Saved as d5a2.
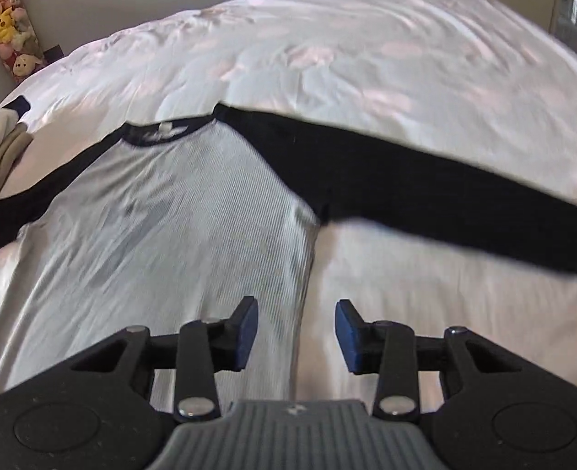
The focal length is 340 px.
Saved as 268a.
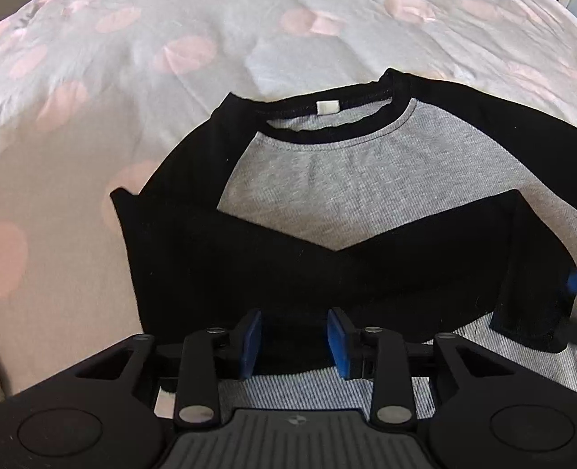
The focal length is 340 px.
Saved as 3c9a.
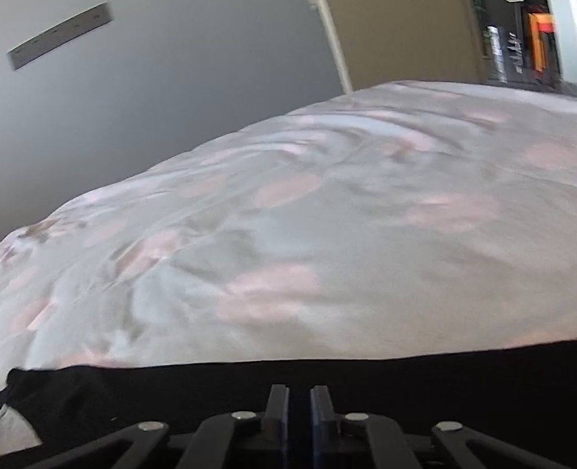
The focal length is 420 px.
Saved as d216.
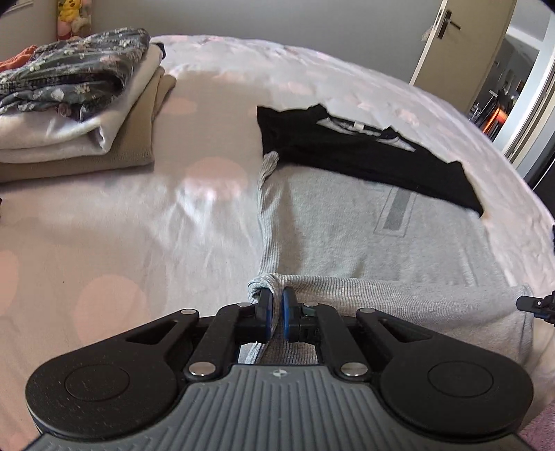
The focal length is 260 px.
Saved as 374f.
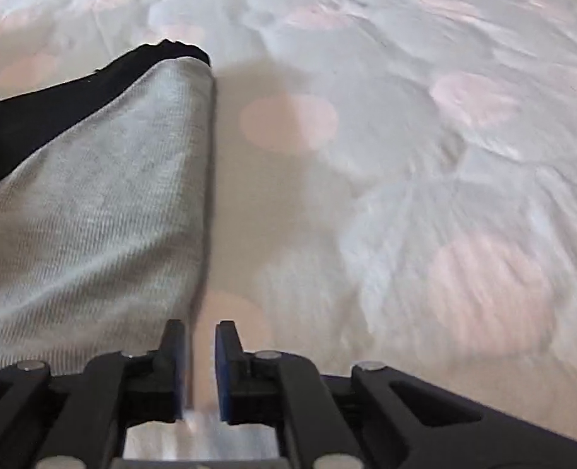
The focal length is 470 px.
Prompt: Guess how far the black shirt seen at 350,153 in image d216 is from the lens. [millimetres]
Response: 345 millimeters.

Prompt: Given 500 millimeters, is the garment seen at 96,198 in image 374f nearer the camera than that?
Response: Yep.

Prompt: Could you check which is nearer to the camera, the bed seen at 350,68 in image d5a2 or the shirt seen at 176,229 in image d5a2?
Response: The shirt.

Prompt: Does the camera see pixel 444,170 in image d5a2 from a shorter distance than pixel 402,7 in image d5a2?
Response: Yep.

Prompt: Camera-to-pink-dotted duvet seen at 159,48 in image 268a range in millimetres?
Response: 317 millimeters.

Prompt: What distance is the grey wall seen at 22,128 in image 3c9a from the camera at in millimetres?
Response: 1399 millimeters.

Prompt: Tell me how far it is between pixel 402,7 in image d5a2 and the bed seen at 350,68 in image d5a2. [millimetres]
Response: 394 millimeters.

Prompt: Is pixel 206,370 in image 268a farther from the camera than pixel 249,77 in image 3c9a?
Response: Nope.

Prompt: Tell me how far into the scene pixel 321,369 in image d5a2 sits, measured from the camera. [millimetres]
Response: 226 millimeters.

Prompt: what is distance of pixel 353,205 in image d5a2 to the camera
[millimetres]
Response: 303 millimeters.

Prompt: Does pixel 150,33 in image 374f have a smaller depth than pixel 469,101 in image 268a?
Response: Nope.

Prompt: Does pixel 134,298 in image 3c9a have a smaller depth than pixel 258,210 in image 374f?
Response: Nope.

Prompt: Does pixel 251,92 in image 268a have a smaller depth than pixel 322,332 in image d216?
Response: Nope.

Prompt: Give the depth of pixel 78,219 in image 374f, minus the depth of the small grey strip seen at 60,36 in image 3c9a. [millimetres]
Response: -1113 millimeters.

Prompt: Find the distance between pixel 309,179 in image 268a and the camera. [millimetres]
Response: 242 millimeters.

